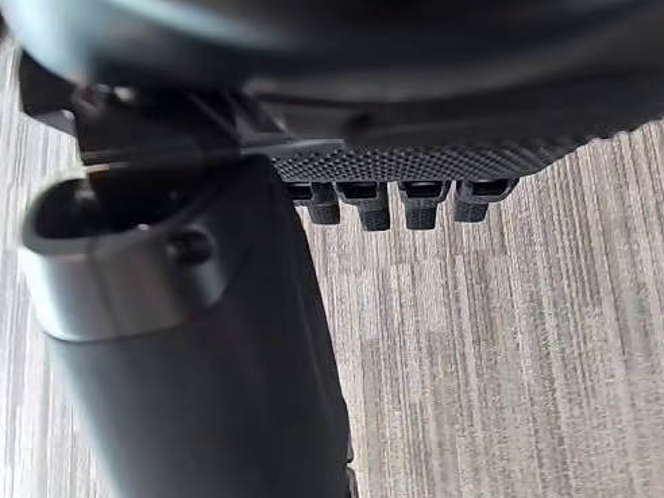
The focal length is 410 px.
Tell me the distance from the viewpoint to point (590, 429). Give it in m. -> About 0.480 m.
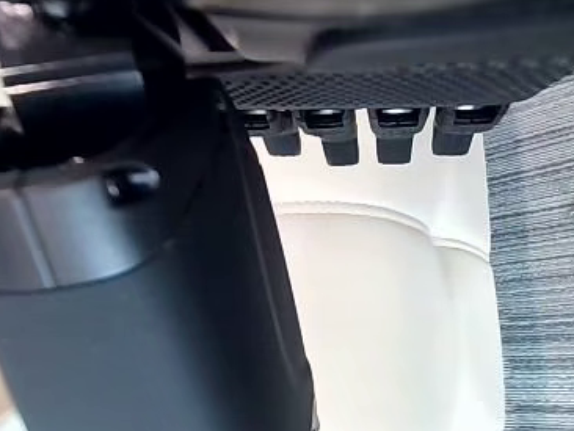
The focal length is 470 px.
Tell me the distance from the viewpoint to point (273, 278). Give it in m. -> About 0.066 m.
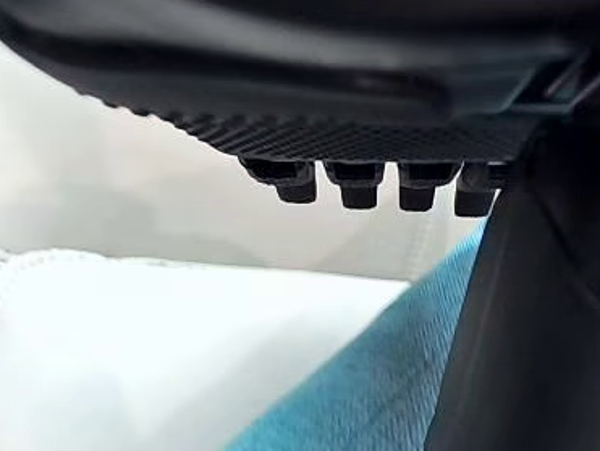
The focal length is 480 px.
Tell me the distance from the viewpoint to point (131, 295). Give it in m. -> About 0.227 m.
